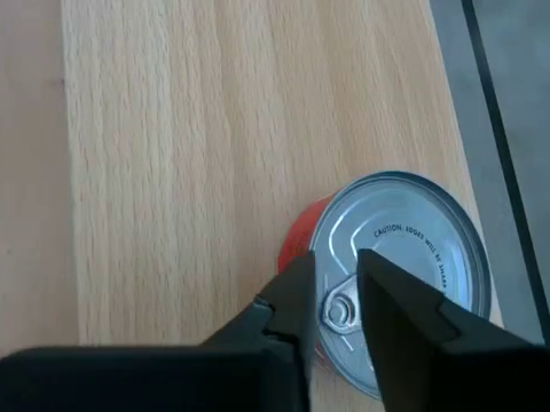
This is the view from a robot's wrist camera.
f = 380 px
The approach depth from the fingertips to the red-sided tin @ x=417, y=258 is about 2.8 cm.
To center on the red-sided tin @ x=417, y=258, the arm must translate right.
